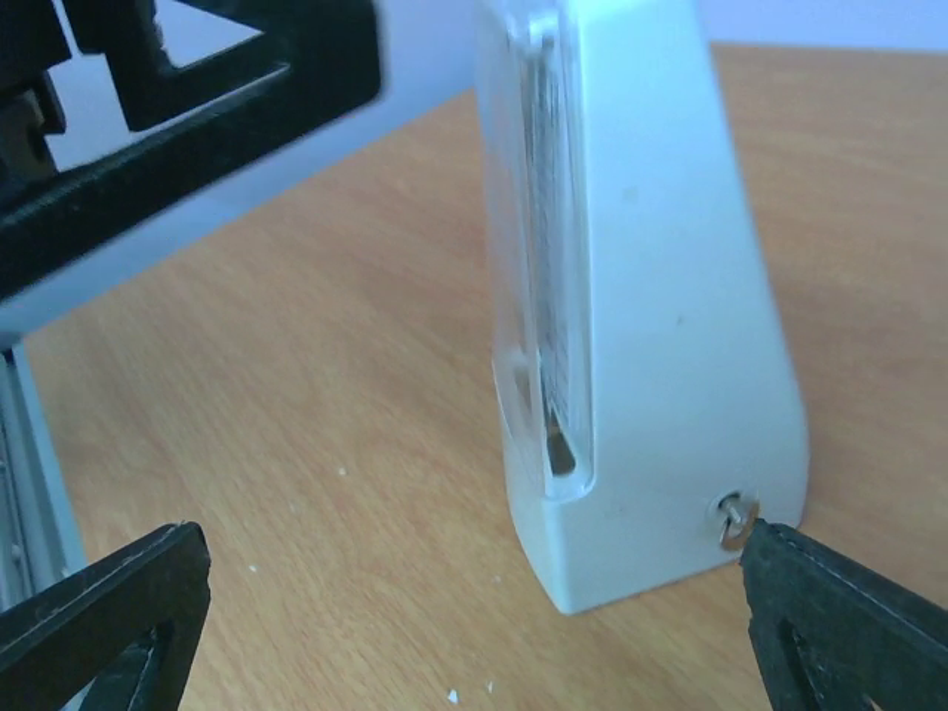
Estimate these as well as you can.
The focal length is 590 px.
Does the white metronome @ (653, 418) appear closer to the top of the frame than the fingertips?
yes
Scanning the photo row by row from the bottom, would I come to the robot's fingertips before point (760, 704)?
no
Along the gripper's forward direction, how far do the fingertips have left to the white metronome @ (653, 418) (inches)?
3.0
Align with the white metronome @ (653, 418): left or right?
right
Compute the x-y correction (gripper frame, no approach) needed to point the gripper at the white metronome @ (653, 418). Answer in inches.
2.1 right / 0.8 down
